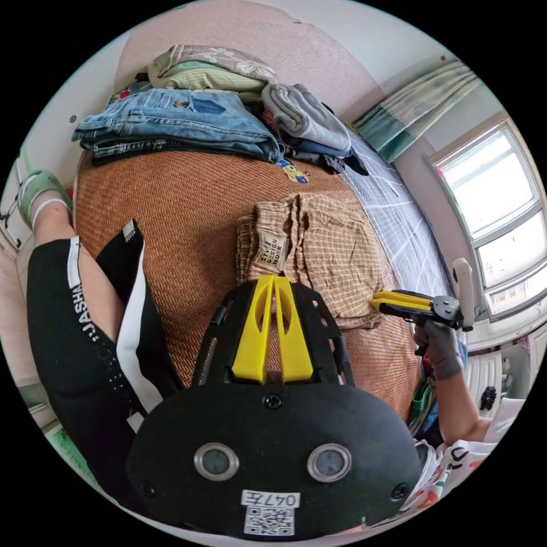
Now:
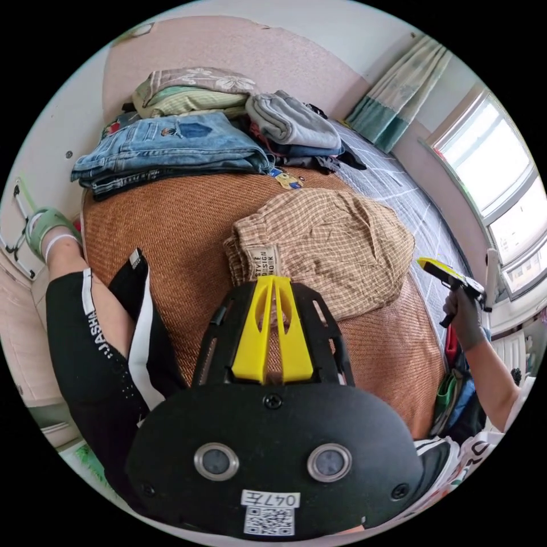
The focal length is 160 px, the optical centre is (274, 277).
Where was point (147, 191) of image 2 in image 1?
[150, 161]
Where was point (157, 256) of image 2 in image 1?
[154, 230]
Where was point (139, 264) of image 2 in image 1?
[133, 237]
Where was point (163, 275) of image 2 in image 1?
[158, 251]
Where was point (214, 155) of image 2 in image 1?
[226, 135]
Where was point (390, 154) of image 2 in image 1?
[391, 165]
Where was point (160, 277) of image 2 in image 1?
[155, 254]
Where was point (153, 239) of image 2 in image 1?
[151, 212]
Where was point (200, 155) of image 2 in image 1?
[212, 132]
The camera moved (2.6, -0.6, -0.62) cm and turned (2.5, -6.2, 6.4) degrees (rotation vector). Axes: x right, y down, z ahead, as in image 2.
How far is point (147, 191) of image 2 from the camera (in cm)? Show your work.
In image 1: (150, 161)
Lens distortion: too large to triangulate
Estimated depth ≈ 22.0 cm
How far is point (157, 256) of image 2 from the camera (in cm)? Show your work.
In image 1: (154, 230)
Lens distortion: too large to triangulate
Estimated depth ≈ 19.8 cm
